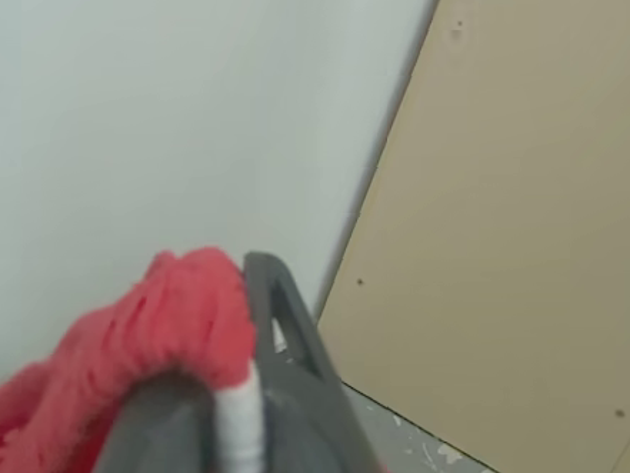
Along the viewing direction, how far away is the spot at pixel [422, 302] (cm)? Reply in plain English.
Looks like 97.7 centimetres.

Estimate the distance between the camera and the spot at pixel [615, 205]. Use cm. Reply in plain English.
I'd say 86.8 centimetres.

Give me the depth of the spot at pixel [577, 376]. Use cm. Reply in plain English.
The camera is 91.2 centimetres from the spot at pixel [577, 376].

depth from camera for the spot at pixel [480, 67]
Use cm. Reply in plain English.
It's roughly 91.3 centimetres from the lens.

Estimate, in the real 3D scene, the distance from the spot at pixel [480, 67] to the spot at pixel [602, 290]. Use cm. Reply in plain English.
approx 31.3 centimetres

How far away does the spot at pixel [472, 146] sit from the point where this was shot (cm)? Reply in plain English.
It's about 92.7 centimetres away.

